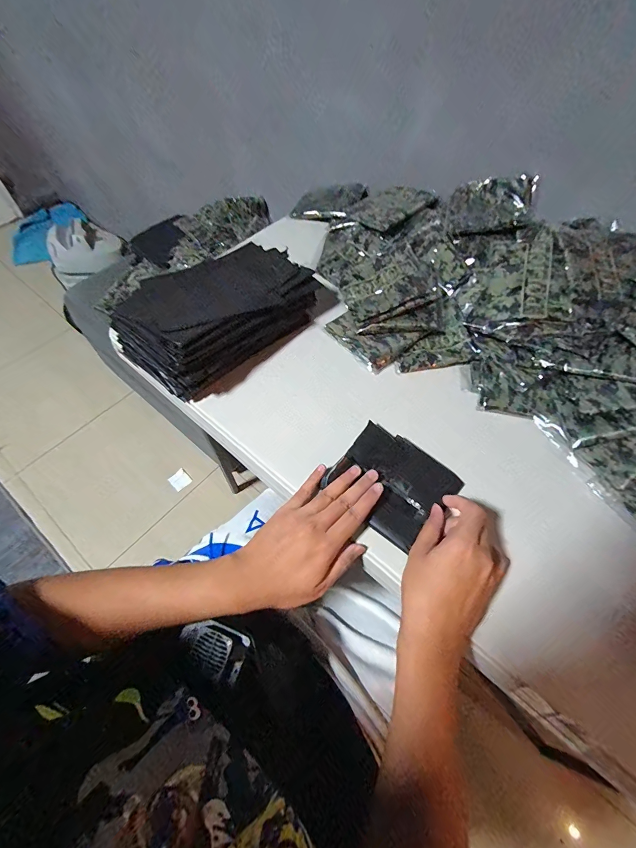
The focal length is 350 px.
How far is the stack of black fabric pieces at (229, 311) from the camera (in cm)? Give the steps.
Edges: (134, 364), (290, 259)
Physical span ≈ 27.8 cm
Span in pixels = √((290 − 134)² + (364 − 259)²) = 188 px
Distance from the camera = focal length × physical span ÷ span in pixels = 350 × 27.8 ÷ 188 = 51.8 cm
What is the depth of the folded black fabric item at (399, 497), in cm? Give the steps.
Edges: (368, 421), (458, 493)
Physical span ≈ 14.1 cm
Span in pixels = √((458 − 368)² + (493 − 421)²) = 115 px
Distance from the camera = focal length × physical span ÷ span in pixels = 350 × 14.1 ÷ 115 = 42.9 cm
